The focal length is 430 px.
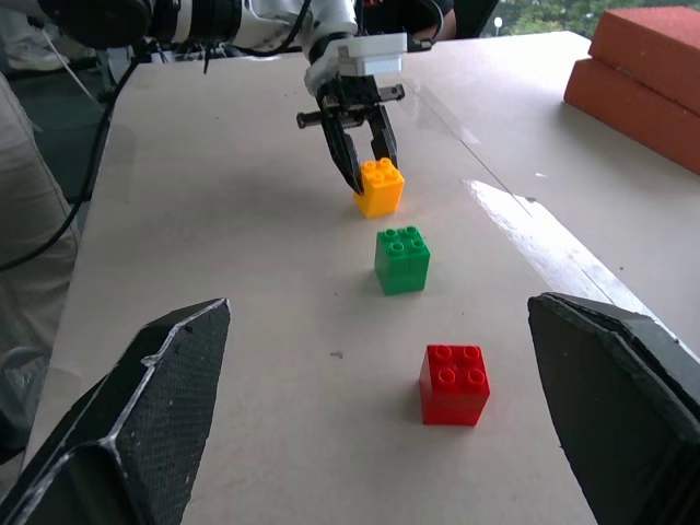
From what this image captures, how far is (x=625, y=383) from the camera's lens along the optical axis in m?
0.065

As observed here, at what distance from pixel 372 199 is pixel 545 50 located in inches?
21.57

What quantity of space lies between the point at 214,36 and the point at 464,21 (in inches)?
29.95

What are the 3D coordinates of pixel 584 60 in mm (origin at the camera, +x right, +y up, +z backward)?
(301, 255, -532)

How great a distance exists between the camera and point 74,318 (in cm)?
30.0

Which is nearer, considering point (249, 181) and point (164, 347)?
point (164, 347)

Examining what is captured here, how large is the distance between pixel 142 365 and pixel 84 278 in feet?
1.022

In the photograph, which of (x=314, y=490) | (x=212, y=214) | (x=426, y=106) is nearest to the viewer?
(x=314, y=490)

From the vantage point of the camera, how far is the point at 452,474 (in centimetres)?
22.3

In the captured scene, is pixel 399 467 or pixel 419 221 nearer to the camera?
pixel 399 467

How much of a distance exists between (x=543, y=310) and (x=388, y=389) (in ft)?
0.589

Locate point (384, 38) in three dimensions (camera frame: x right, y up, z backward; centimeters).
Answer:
(3.1, 17.3, -32.7)

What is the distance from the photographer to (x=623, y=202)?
0.400 metres

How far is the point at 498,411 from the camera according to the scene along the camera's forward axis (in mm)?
247

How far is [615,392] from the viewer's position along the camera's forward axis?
67mm

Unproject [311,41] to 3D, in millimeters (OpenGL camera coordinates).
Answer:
(-30, 203, -388)

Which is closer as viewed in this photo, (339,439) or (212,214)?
(339,439)

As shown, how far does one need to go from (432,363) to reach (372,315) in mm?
76

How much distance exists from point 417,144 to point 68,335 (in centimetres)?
37.3

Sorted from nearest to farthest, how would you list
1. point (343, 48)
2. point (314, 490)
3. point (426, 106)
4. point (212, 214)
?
1. point (314, 490)
2. point (343, 48)
3. point (212, 214)
4. point (426, 106)

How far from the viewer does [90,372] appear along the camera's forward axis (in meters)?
0.268

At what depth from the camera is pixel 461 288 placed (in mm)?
320

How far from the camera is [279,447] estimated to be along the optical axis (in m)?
0.233
